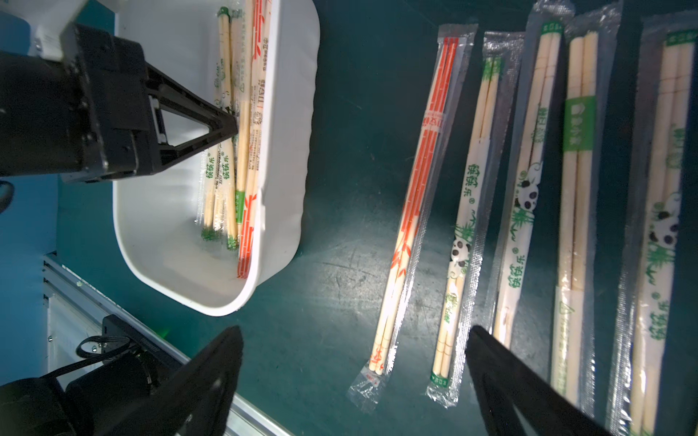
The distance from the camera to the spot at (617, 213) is 133mm.
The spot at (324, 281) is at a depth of 205mm.
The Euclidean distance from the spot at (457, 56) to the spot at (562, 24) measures 55mm.
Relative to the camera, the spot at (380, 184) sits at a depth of 183mm.
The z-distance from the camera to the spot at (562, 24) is 137mm.
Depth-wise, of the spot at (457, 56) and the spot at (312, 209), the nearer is the spot at (457, 56).
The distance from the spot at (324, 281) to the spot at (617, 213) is 189mm.
